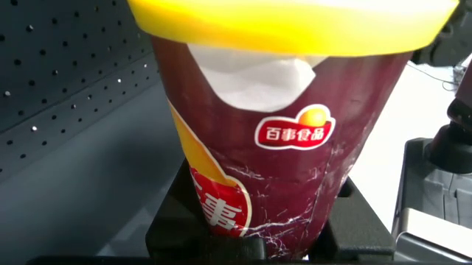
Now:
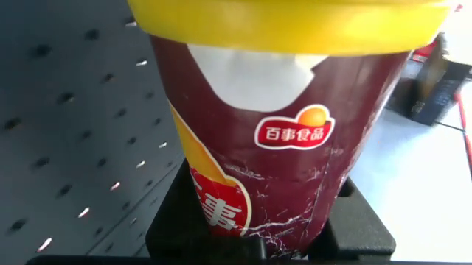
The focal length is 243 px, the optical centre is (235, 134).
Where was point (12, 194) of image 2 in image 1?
[40, 33]
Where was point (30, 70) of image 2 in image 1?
out of view
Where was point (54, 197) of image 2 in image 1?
[60, 45]
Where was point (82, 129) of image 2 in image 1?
[74, 10]
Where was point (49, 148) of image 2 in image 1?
[58, 14]
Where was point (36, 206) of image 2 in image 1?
[51, 45]
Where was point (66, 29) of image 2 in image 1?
out of view
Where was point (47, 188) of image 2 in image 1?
[56, 38]
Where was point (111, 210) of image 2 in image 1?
[90, 70]
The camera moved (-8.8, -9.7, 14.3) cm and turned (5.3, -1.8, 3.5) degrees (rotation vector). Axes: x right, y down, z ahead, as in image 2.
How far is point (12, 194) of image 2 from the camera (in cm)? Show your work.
Match in image 1: (40, 33)
Lens distortion: small
Without the rotation = (40, 33) rotated by (-5.3, 1.8, -3.5) degrees = (53, 72)
Shift in y = 72 - 194 = -122 px
Pixels from centre = 72 - 134 = -62 px
Depth = (focal length * move down - pixels from centre * move ahead) / shift = (243 * (-9.7) - (-62) * 14.3) / (-122) = (-2357.1 - (-886.6)) / (-122) = -1470.5 / (-122) = 12.1 cm
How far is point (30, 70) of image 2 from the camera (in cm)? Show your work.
Match in image 1: out of view, so can't triangulate
Depth by eye: about 10.4 cm
